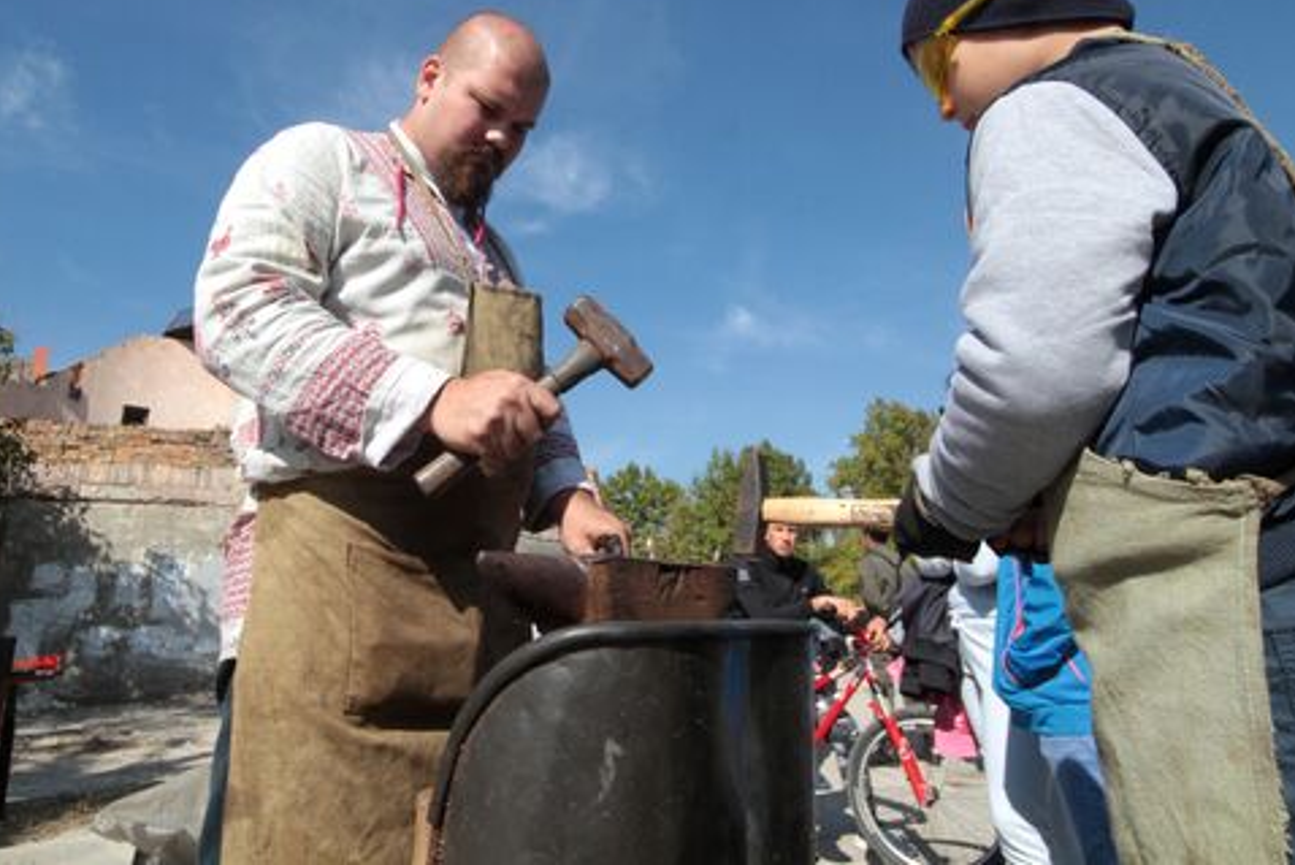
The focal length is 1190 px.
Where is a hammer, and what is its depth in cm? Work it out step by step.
Position in the image: (564, 375)
Endpoints: (418, 486), (624, 329)
Size in the image = sqrt((624 - 418)**2 + (486 - 329)**2) = 259 px
True size ~ 29.6 cm
Depth = focal length * true size / size in the image = 1190 * 29.6 / 259 = 136.0 cm
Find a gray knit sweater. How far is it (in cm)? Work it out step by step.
Position in the image: (1041, 299)
Endpoints: (982, 538), (1090, 98)
Size in the image = sqrt((1090 - 982)**2 + (538 - 98)**2) = 453 px
True size ~ 37.4 cm
Depth = focal length * true size / size in the image = 1190 * 37.4 / 453 = 98.2 cm
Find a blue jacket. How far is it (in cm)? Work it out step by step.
Position in the image: (1038, 652)
Endpoints: (1011, 554), (1060, 733)
Size in the image = sqrt((1060 - 1011)**2 + (733 - 554)**2) = 186 px
True size ~ 29.8 cm
Depth = focal length * true size / size in the image = 1190 * 29.8 / 186 = 190.7 cm
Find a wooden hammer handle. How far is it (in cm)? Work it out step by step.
Position in the image: (548, 380)
Endpoints: (418, 486), (597, 351)
Size in the image = sqrt((597 - 418)**2 + (486 - 351)**2) = 224 px
True size ~ 25.4 cm
Depth = focal length * true size / size in the image = 1190 * 25.4 / 224 = 134.9 cm
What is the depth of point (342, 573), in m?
1.201
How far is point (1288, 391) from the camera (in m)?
0.924
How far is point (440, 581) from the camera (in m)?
1.251
